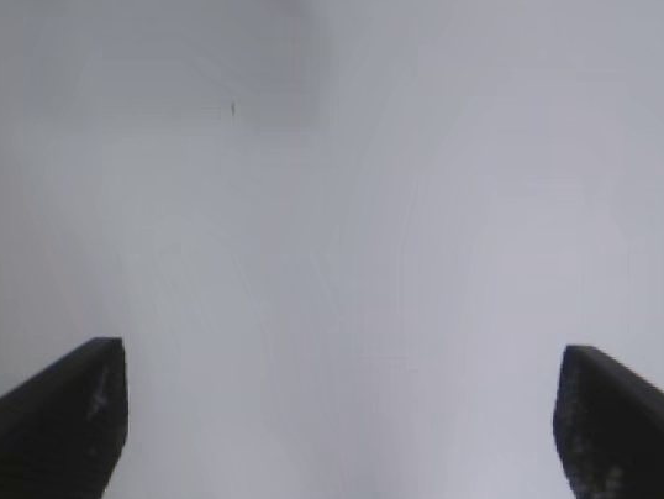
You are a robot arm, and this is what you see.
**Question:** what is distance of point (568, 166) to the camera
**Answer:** 11 inches

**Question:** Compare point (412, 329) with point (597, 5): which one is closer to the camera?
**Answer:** point (597, 5)

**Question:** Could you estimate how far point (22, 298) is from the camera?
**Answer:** 12 inches

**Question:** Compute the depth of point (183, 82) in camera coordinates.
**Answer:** 10 inches

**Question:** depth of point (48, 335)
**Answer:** 12 inches

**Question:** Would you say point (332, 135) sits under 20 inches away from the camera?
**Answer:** yes

